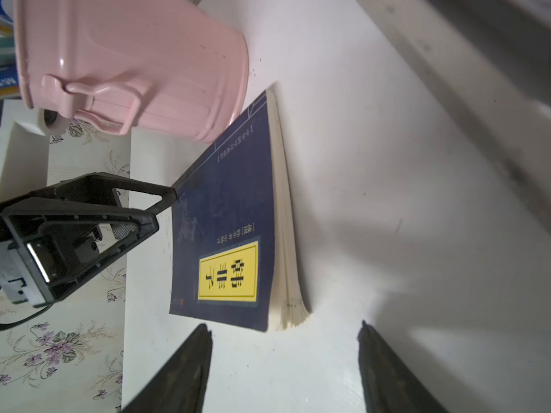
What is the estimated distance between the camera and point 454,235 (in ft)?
0.248

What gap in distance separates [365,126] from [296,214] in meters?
0.052

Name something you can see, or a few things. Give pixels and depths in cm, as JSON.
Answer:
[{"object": "pink pen cup", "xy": [133, 68], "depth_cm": 13.7}]

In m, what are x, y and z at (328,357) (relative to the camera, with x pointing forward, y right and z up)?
(0.110, 0.025, -0.067)

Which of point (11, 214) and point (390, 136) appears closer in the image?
point (390, 136)

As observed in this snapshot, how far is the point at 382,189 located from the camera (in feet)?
0.304

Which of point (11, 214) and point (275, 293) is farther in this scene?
point (11, 214)

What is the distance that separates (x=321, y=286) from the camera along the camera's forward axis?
0.371 ft

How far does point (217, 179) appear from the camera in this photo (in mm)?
188

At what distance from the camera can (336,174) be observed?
0.108 m

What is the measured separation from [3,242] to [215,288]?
0.467 feet

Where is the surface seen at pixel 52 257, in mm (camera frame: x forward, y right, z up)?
(168, -161, -34)

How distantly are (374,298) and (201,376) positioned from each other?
0.237 ft

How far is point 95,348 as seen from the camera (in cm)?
53.6

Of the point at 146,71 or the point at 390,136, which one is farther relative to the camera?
the point at 146,71

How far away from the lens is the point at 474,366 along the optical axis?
72 mm

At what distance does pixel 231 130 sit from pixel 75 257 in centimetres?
15.2

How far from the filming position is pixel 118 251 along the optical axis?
0.658 ft
